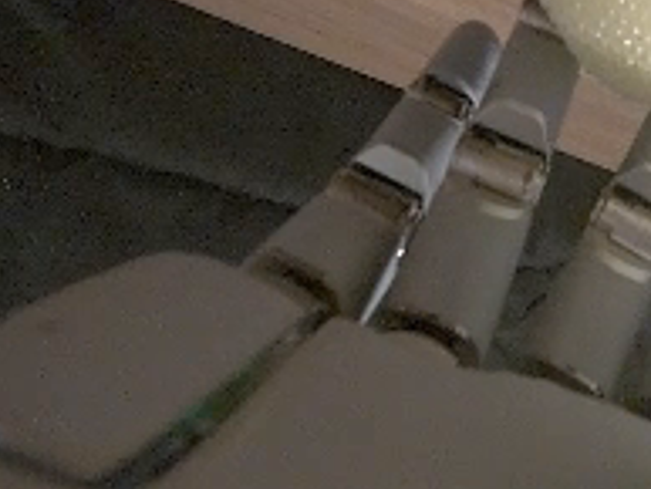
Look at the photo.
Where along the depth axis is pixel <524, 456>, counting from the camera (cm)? 6.6 centimetres
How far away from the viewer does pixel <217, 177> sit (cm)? 44.5 centimetres
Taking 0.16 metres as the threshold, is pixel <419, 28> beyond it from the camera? yep
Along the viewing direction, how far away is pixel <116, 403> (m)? 0.072 metres
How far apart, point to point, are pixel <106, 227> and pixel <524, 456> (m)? 0.431 metres
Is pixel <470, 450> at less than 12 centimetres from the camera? yep
